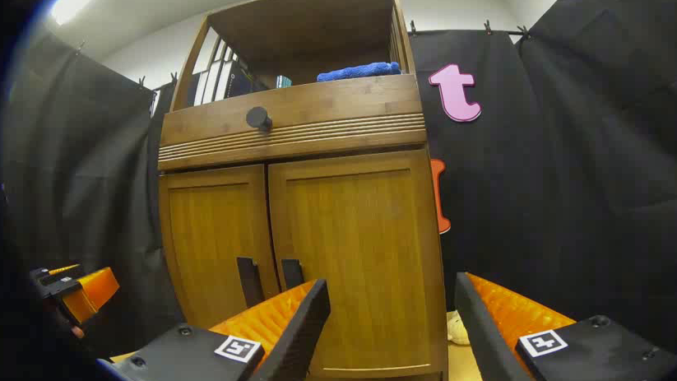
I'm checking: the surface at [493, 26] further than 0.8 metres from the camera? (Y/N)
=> Y
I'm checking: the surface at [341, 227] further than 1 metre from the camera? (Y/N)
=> N
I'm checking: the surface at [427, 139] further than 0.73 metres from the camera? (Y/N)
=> N
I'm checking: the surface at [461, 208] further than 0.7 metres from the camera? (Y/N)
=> Y
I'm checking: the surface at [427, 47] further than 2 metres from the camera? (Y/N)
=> N
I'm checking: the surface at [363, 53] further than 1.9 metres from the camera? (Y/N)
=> N
